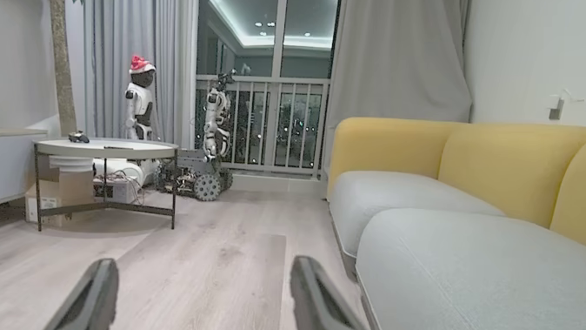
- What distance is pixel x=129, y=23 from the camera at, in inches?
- 139.9 inches.
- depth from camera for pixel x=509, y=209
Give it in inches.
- Looks like 73.6 inches.
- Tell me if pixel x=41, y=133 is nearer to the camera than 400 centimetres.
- Yes.
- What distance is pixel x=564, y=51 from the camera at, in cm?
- Around 236.8 centimetres.
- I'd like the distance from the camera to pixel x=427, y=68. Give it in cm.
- I'd estimate 354.5 centimetres.
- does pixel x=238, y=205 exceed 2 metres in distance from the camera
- Yes.
